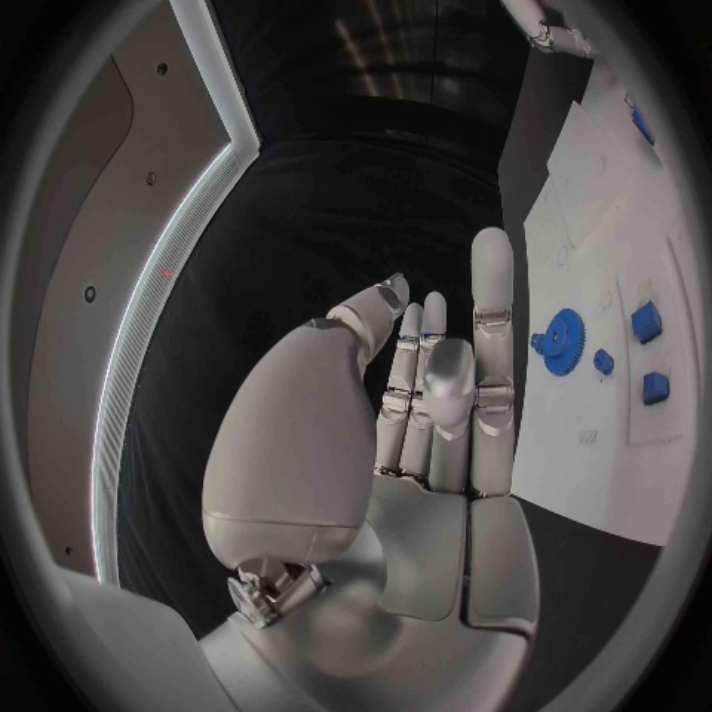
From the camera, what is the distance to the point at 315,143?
915mm

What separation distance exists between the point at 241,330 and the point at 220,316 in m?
0.165

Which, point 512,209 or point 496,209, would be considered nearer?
point 512,209

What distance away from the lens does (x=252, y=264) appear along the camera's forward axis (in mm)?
768

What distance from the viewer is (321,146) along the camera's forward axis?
88.9 centimetres

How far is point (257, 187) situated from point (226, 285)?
0.556m

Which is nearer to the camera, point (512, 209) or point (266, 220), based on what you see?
point (512, 209)

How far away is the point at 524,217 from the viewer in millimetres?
295

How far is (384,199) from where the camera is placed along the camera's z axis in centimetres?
67.9

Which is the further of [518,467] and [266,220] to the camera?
[266,220]

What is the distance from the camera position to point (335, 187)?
0.757m

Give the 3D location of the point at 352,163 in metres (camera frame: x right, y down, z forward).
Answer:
(-0.031, -0.722, 0.779)

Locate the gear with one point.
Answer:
(562,331)

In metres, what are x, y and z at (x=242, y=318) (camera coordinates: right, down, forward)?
(-0.456, -0.124, 0.713)

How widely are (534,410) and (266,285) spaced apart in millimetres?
831

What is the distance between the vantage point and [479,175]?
2.073 feet

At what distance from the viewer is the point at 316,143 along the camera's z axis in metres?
0.910

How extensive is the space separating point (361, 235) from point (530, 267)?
539mm
